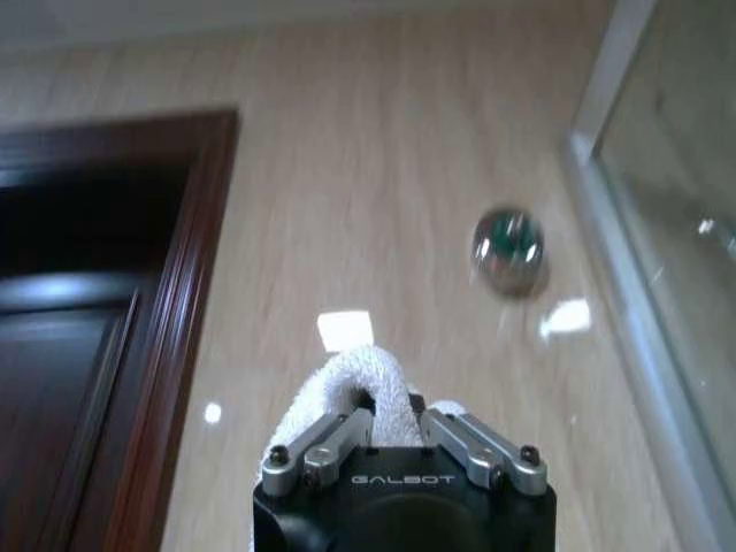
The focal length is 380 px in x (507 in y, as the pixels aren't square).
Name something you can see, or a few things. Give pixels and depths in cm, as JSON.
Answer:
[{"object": "towel", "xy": [351, 385], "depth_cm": 17.7}]

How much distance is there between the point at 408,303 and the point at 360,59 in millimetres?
328

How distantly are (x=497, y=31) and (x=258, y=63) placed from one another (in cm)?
37.4

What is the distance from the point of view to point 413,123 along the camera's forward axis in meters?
0.512

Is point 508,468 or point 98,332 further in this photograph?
point 98,332

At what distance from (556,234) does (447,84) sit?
0.228m

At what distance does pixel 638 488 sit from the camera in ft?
1.068

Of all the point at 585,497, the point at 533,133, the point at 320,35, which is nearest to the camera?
the point at 585,497

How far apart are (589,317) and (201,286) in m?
0.420

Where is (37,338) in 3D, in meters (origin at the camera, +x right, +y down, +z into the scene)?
(-0.457, 0.055, 0.510)

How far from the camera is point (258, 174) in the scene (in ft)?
1.649

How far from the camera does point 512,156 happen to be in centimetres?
47.4

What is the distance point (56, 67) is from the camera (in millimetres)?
615

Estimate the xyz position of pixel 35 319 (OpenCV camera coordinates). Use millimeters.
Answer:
(-469, 36, 520)

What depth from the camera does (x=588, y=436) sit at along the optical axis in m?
0.347

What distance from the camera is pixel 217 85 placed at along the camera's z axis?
1.895 feet

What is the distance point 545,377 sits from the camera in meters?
0.368

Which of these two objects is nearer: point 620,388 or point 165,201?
point 620,388
